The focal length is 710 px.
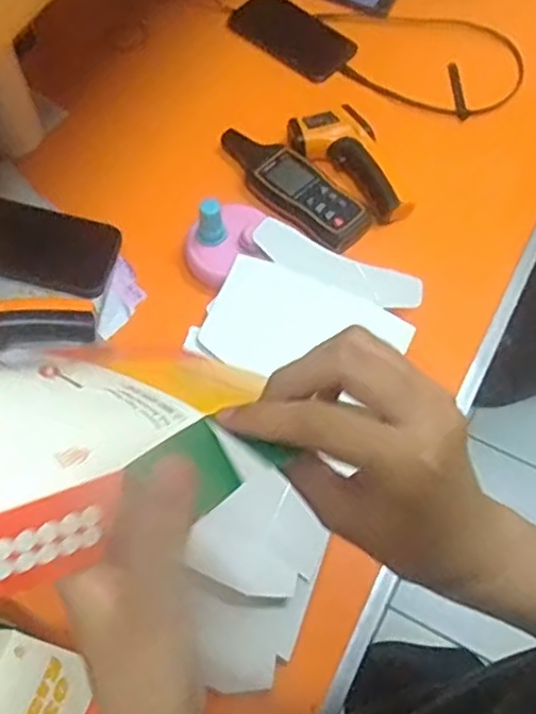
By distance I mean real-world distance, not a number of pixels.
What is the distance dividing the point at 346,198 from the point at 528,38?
33.9 cm

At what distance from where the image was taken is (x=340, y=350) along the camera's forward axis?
279 mm

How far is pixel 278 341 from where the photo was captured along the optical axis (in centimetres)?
65.6

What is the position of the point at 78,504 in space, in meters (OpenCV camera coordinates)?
(-0.067, 0.052, 0.246)

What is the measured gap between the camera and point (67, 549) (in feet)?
0.803

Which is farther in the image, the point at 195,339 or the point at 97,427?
the point at 195,339

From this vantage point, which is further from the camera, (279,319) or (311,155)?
(311,155)

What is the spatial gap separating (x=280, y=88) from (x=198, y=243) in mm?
275

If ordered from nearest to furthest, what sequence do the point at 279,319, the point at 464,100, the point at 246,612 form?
1. the point at 246,612
2. the point at 279,319
3. the point at 464,100

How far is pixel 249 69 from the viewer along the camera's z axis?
86.0 centimetres

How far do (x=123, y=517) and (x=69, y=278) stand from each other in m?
0.482

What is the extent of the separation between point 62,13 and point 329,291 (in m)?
0.476

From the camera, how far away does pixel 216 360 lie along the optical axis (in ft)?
2.131

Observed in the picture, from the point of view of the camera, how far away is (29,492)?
23.3 centimetres

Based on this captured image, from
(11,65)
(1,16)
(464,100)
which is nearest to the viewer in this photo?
(1,16)

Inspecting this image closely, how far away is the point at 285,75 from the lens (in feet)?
2.785

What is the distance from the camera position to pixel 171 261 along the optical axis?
0.709 m

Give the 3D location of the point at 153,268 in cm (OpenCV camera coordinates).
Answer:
(-11.5, -8.9, 71.6)

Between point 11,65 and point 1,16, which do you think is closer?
point 1,16

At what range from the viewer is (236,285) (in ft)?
2.218

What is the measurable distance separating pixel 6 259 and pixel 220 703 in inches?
17.52

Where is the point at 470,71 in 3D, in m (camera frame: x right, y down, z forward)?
(0.227, -0.321, 0.833)

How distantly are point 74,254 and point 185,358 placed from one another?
16.3 centimetres
